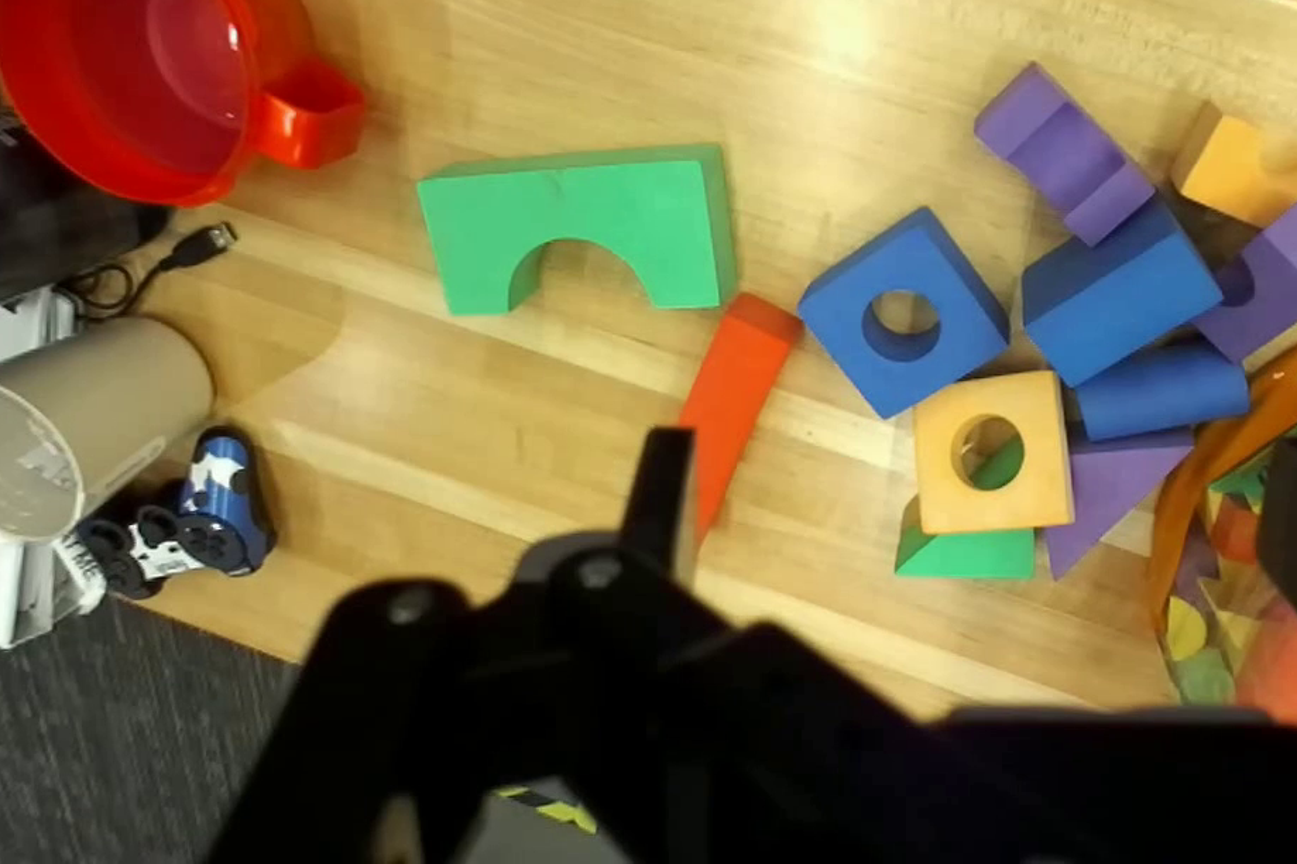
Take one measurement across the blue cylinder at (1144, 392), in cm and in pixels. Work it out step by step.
True size ~ 7.6 cm
Edges: (1075, 410), (1241, 368)
Apparent size = sqrt((1241 - 1075)**2 + (410 - 368)**2) = 171 px
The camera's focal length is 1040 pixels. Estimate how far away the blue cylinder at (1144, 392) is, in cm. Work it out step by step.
Depth = focal length * true size / apparent size = 1040 * 7.6 / 171 = 46.2 cm
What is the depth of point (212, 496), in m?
0.646
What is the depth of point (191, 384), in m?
0.623
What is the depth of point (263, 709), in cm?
225.9
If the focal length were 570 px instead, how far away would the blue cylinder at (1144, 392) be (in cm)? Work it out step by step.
Depth = focal length * true size / apparent size = 570 * 7.6 / 171 = 25.3 cm
